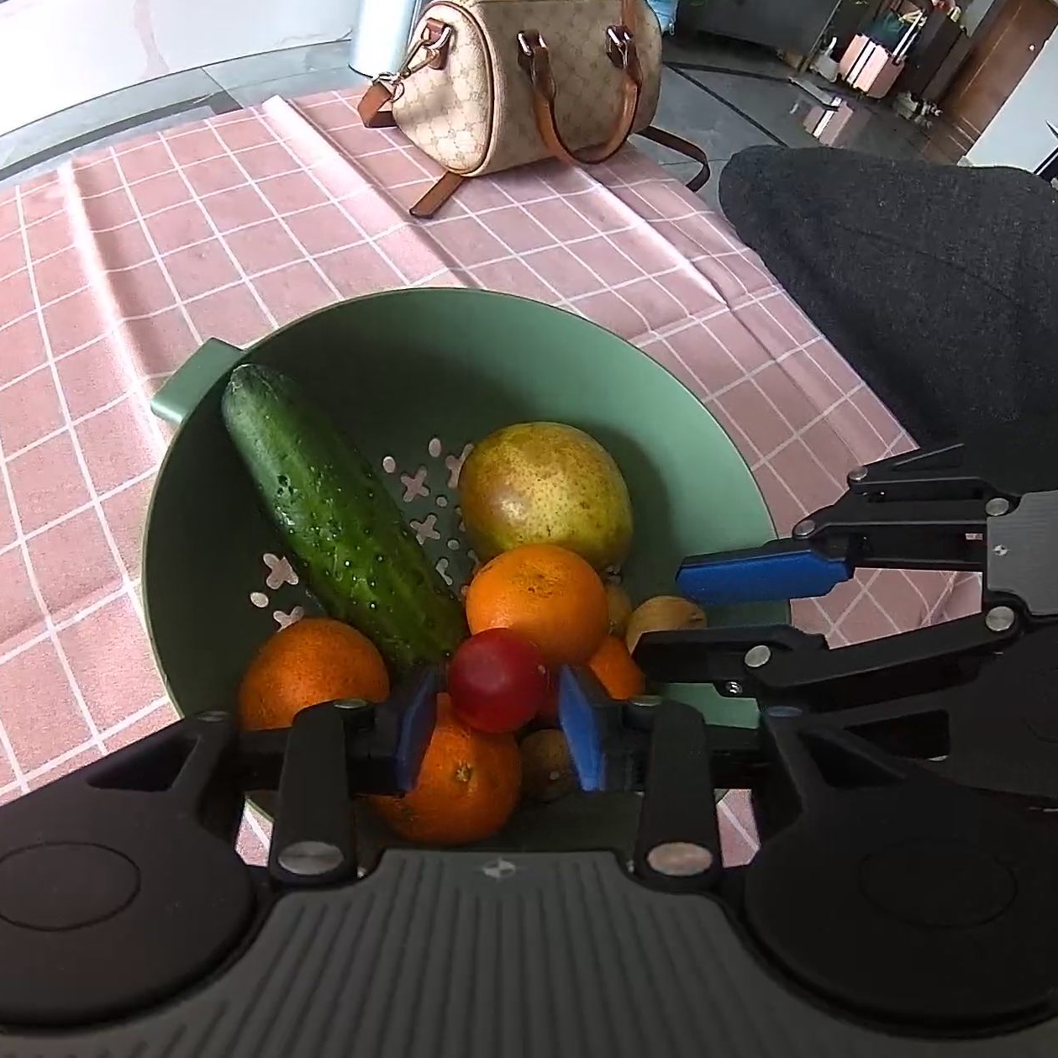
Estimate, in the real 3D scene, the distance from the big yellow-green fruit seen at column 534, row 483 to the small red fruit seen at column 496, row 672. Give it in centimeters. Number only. 7.5
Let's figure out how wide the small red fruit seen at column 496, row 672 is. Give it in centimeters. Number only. 2.5
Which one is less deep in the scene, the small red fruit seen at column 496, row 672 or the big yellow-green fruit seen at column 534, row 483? small red fruit
